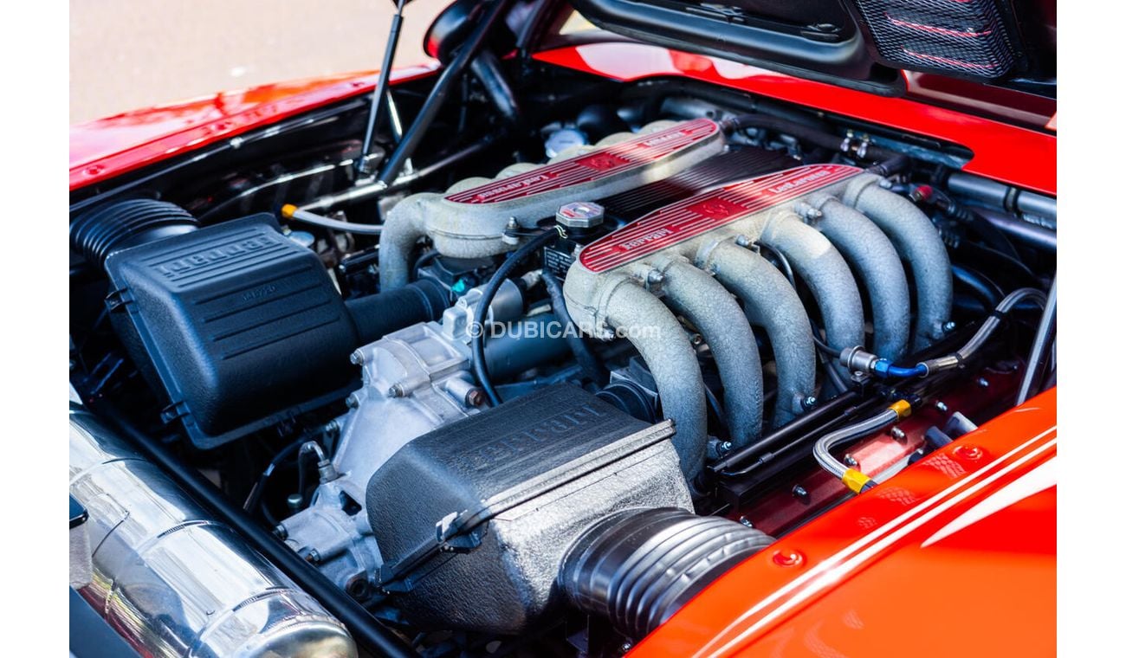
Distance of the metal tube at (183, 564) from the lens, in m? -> 1.541 metres.
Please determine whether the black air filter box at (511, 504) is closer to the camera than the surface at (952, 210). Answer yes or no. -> Yes.
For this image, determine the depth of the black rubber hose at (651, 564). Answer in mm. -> 1487 millimetres.
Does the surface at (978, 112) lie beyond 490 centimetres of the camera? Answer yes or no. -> No.
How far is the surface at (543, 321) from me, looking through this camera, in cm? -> 197.2 centimetres.
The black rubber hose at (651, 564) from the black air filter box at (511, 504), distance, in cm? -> 14.0 centimetres.
